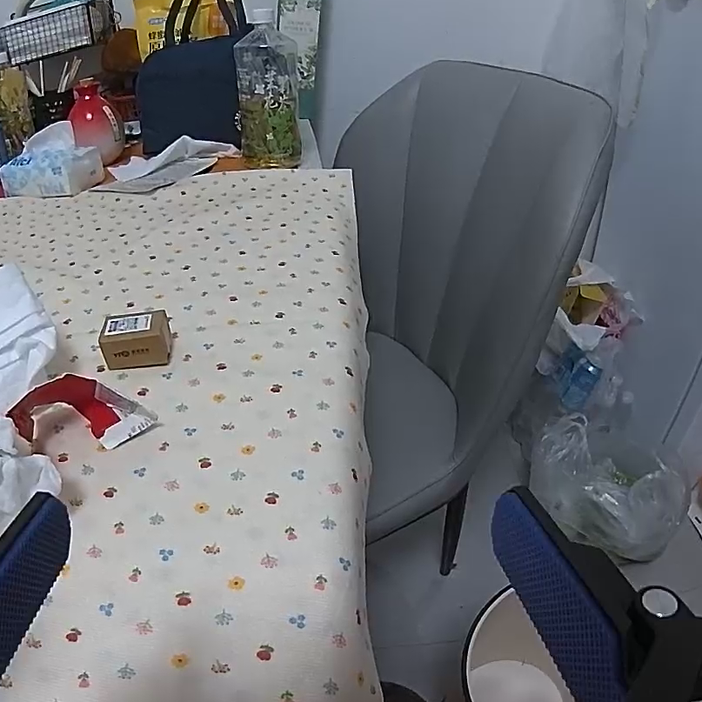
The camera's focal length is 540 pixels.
1. How wide is the small cardboard box @ (130,337), for grasping purposes? Reply in plain English.
Best guess: 5.3 centimetres.
2. Which has the larger depth value, the fridge @ (701,173) or the torn red wrapper @ (111,412)? Reply in plain English.
The farther one is the fridge.
3. How far would I have to move to get from the torn red wrapper @ (111,412) to the small cardboard box @ (130,337) in a straight line? Reply in plain English.
Roughly 5.9 centimetres in a straight line.
